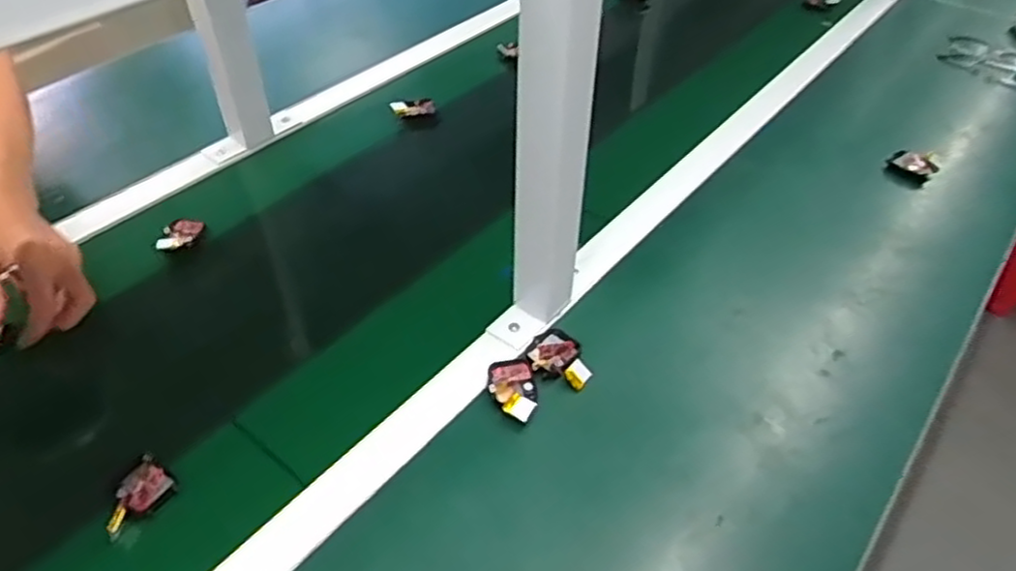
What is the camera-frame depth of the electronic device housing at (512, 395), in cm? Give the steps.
Edge pixels: (521, 358), (521, 423)
Physical size parallel to the image plane ≈ 5.4 cm
Size in the image = 423 − 358 = 65 px
Focal length ≈ 710 px
Distance = focal length × physical size / size in the image = 710 × 5.4 / 65 = 59.0 cm
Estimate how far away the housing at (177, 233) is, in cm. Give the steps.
Edge pixels: (155, 242), (206, 226)
Physical size parallel to the image plane ≈ 5.5 cm
Size in the image = √((206 − 155)² + (242 − 226)²) = 53 px
Distance = focal length × physical size / size in the image = 710 × 5.5 / 53 = 73.7 cm
